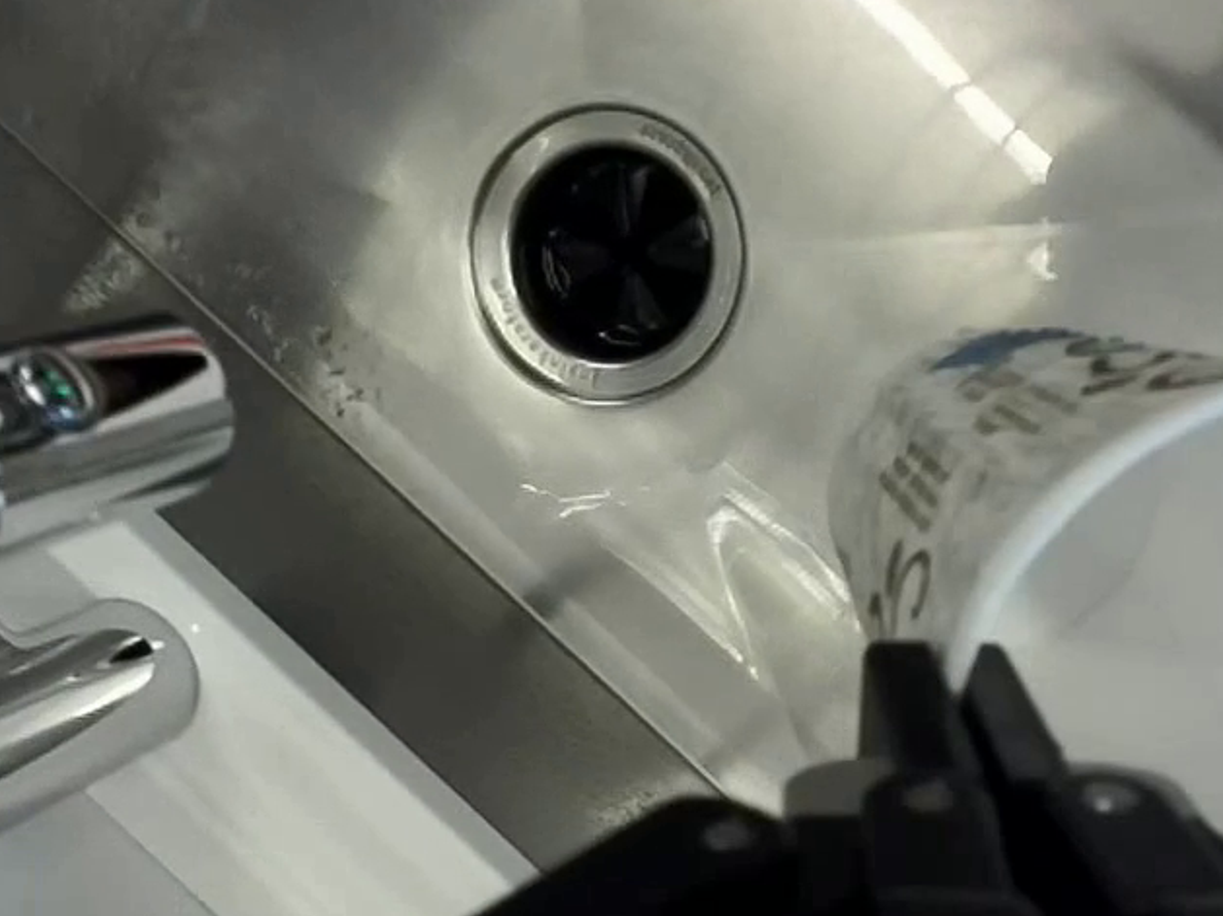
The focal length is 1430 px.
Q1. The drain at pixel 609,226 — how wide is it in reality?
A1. Maybe 0.113 m.

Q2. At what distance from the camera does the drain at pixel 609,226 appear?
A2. It's about 0.575 m away.

